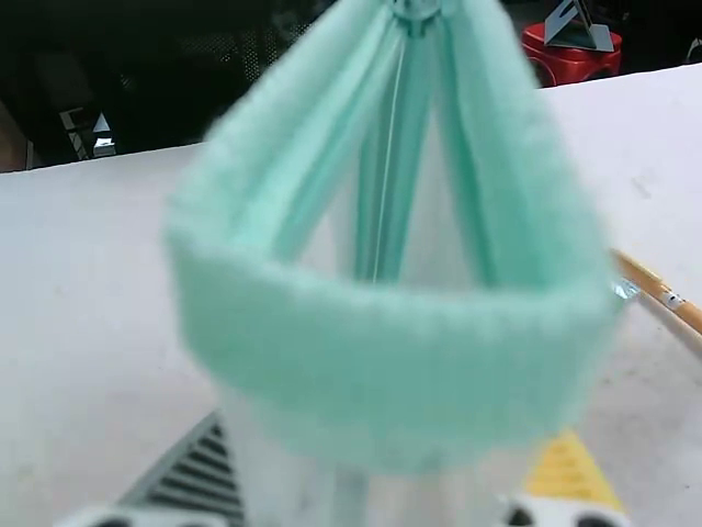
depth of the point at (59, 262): 13.4 inches
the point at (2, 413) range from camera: 10.1 inches
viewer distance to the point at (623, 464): 9.4 inches
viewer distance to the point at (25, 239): 14.1 inches
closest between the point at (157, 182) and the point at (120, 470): the point at (120, 470)
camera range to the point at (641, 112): 19.5 inches
